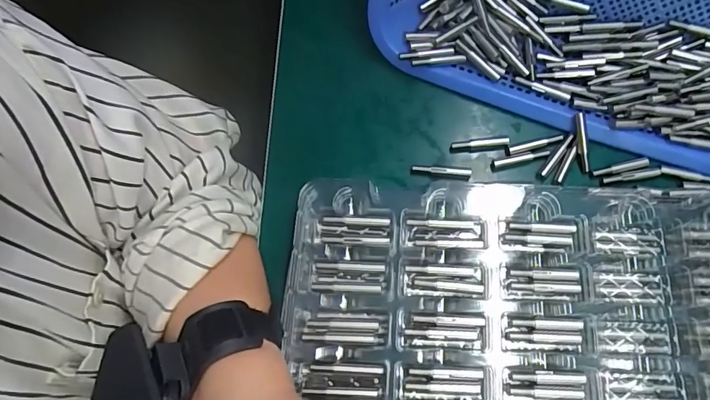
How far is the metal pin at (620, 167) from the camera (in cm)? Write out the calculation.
Endpoints: (591, 174), (649, 161)
True size ~ 4.4 cm
Size in the image = sqrt((649 - 591)**2 + (174 - 161)**2) = 59 px
Focal length ~ 450 px
Depth = focal length * true size / size in the image = 450 * 4.4 / 59 = 33.6 cm
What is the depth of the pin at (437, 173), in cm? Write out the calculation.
Endpoints: (410, 169), (471, 174)
True size ~ 4.5 cm
Size in the image = sqrt((471 - 410)**2 + (174 - 169)**2) = 61 px
Depth = focal length * true size / size in the image = 450 * 4.5 / 61 = 33.2 cm
